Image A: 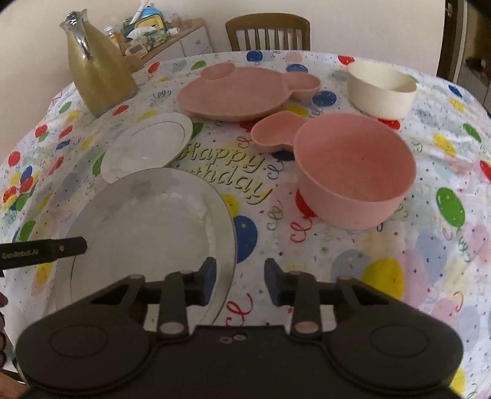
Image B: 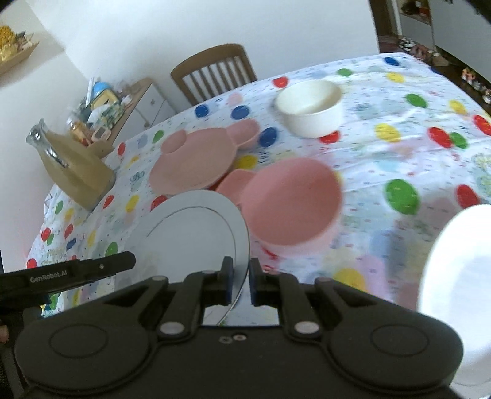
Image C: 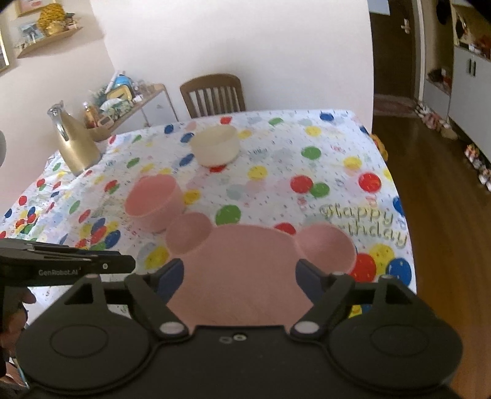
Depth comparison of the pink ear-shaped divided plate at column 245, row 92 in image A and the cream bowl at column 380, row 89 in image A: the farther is the pink ear-shaped divided plate.
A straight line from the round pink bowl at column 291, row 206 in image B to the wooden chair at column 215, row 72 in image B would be 113.7 cm long.
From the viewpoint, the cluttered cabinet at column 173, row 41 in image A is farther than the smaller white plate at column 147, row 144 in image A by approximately 42.2 cm.
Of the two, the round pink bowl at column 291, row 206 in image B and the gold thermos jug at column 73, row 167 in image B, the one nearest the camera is the round pink bowl.
